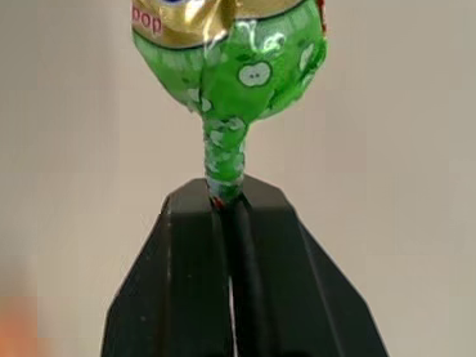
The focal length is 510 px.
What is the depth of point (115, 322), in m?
0.065
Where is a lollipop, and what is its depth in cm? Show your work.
Location: (229, 22)
Edges: (167, 89), (322, 12)
Size in the image = √((322 - 167)² + (89 - 12)²) = 173 px
Physical size ≈ 2.6 cm
Depth = focal length × physical size / size in the image = 510 × 2.6 / 173 = 7.7 cm
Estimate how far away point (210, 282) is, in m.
0.066
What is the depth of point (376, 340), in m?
0.062
